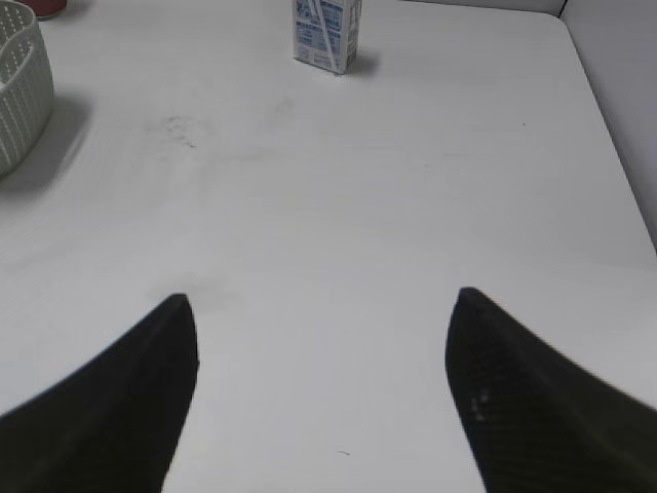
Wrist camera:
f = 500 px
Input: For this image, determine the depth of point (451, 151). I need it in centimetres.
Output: approximately 48.8 centimetres
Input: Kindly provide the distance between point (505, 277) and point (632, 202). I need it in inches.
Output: approximately 6.2 inches
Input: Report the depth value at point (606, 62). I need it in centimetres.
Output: approximately 55.5 centimetres
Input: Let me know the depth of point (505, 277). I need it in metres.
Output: approximately 0.402 metres
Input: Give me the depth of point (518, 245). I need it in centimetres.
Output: approximately 42.2 centimetres
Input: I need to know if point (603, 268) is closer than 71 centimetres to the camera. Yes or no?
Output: yes
